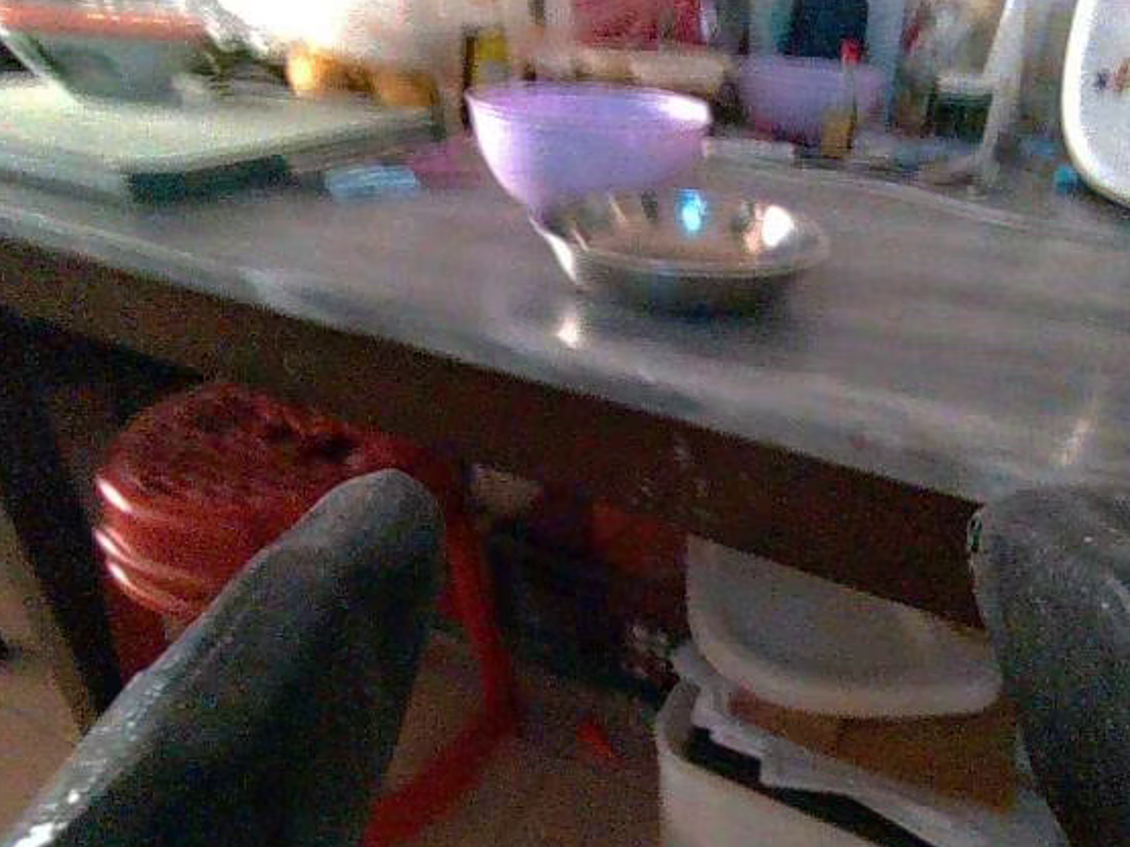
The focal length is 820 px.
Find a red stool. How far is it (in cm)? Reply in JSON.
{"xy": [214, 471], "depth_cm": 70.5}
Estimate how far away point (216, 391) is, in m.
0.820
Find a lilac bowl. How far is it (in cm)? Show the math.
Location: (556, 143)
Edges: (479, 148), (701, 148)
Size in the image = 701 − 479 = 222 px
Physical size ≈ 12.8 cm
Depth = focal length × physical size / size in the image = 820 × 12.8 / 222 = 47.3 cm
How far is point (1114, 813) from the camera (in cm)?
7.2
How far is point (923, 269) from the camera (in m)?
0.471
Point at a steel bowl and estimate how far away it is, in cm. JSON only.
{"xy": [693, 235], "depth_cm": 44.3}
